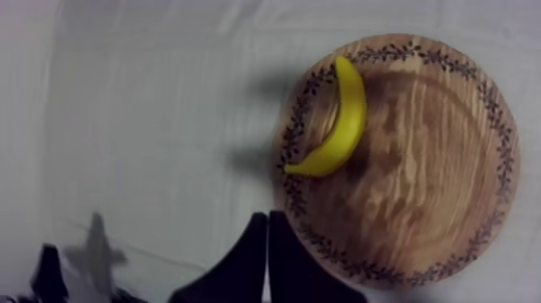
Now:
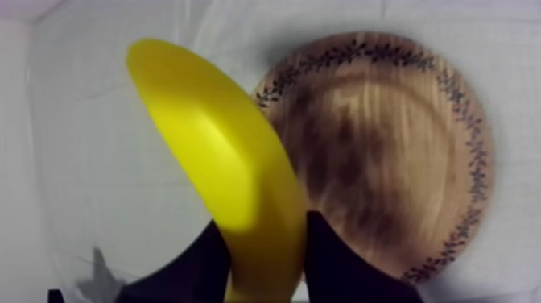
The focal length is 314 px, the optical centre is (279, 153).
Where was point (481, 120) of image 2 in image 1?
[511, 130]
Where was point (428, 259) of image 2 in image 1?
[452, 254]
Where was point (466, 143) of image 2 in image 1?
[497, 148]
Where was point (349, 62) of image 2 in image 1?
[403, 60]
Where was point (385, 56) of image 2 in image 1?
[435, 60]
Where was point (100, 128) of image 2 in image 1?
[132, 88]
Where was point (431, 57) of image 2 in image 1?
[475, 68]
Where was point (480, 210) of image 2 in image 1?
[503, 212]
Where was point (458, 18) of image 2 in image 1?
[499, 39]
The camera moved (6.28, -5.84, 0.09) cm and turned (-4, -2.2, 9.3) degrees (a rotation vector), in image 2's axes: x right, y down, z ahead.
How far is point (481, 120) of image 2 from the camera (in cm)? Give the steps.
Same point in image 1: (511, 130)
Lens distortion: too large to triangulate
Depth by eye ≈ 28.1 cm
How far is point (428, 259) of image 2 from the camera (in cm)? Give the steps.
Same point in image 1: (452, 254)
Lens distortion: too large to triangulate
Depth by eye ≈ 32.1 cm
